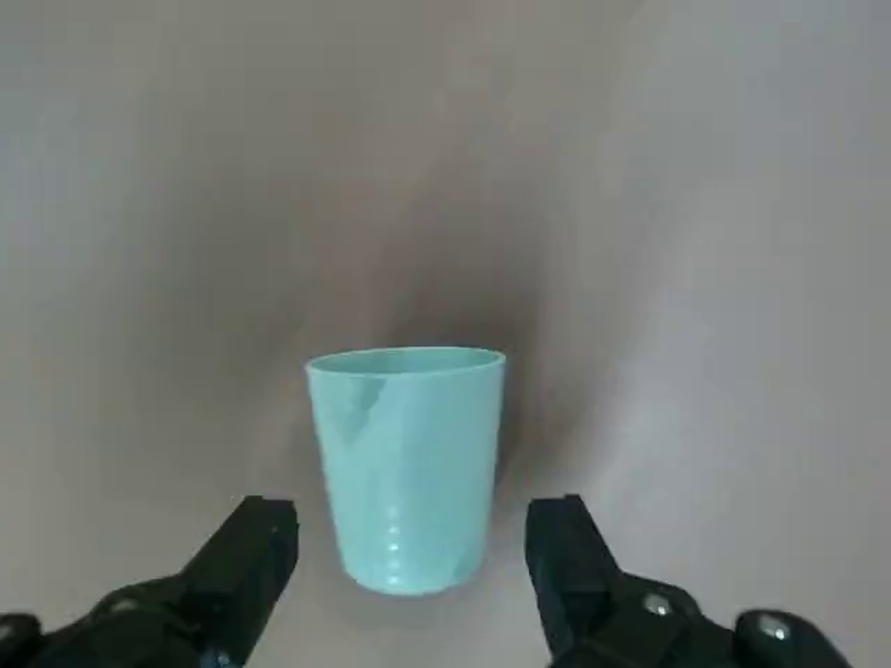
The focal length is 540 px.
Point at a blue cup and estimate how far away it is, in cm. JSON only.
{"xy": [407, 418], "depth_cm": 17.7}
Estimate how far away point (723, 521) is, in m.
0.223
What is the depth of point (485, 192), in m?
0.240
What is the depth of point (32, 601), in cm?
26.3
